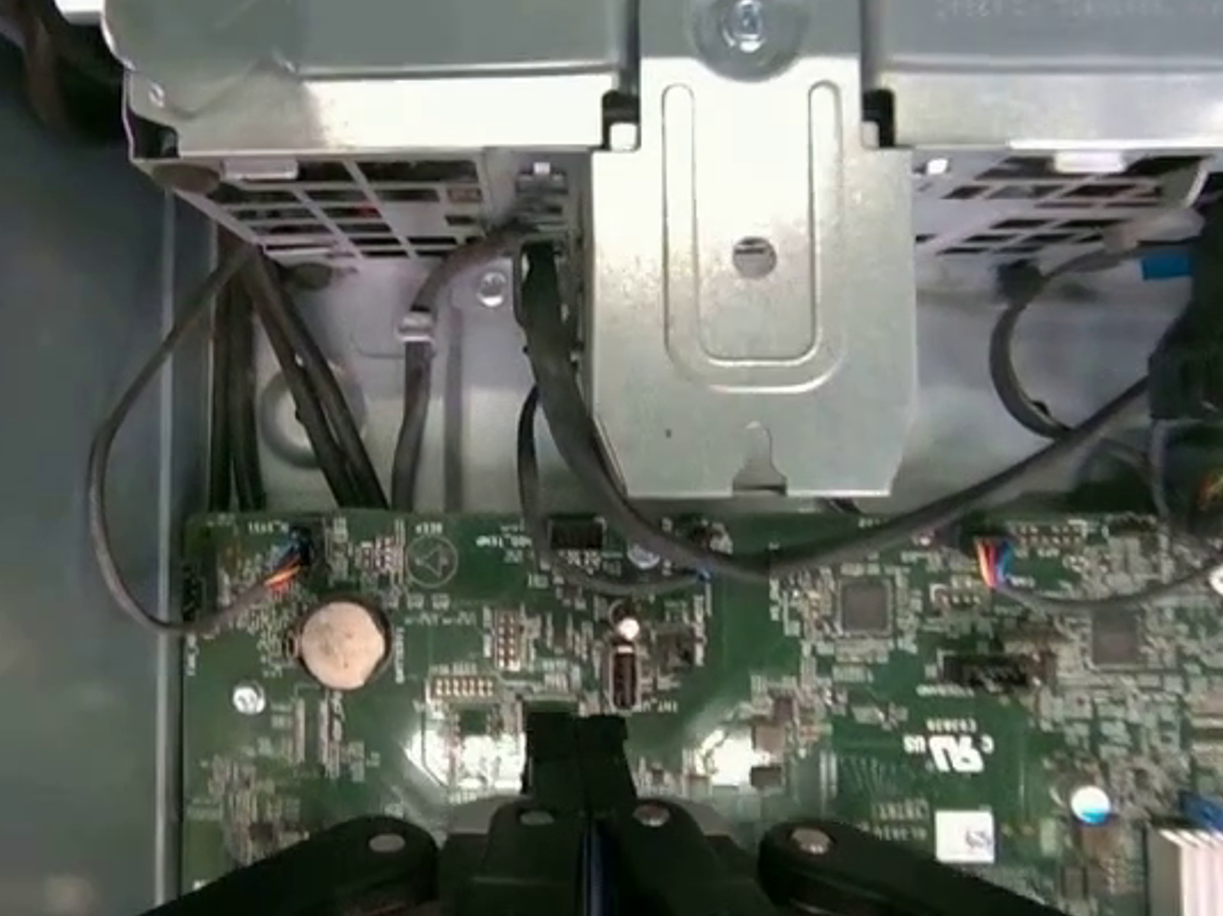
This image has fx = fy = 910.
(1) Tell me the distance from the viewpoint to the coin battery. Report lengths in centimeters. Number only.
Solution: 21.1
(2) Does the coin battery have a width larger than 5 centimeters? (Y/N)
Solution: N
